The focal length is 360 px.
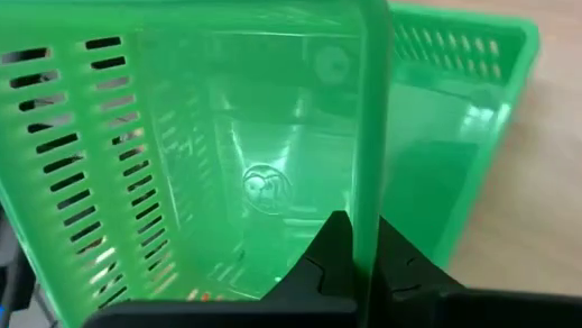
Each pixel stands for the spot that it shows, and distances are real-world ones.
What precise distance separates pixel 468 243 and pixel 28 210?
8.87 inches

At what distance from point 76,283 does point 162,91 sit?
8.5 centimetres

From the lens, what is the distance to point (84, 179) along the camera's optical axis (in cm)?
14.7

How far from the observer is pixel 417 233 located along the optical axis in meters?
0.229

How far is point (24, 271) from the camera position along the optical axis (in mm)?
931

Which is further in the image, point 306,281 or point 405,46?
point 405,46

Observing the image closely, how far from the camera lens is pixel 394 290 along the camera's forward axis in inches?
2.39

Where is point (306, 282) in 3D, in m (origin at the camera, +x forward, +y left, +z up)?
(0.063, -0.003, -0.021)

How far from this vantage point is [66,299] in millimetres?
145

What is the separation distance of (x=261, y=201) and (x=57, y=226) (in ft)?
0.268

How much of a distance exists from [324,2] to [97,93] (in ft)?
0.399

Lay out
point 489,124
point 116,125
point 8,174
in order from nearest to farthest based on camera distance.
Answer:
point 8,174, point 116,125, point 489,124

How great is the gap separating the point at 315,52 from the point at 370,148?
0.284 ft

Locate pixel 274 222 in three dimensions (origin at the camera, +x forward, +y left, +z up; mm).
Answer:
(174, 8, -28)

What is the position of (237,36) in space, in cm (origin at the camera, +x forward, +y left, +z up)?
(14.4, 2.1, 5.1)

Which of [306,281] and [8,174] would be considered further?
[8,174]

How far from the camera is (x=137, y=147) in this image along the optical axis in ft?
0.532

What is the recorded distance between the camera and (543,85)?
0.671ft

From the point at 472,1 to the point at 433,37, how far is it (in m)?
0.055

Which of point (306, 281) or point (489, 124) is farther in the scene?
point (489, 124)

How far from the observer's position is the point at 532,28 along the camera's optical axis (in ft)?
0.538

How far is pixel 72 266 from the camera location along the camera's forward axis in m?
0.146

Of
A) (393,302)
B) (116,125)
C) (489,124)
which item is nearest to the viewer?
(393,302)
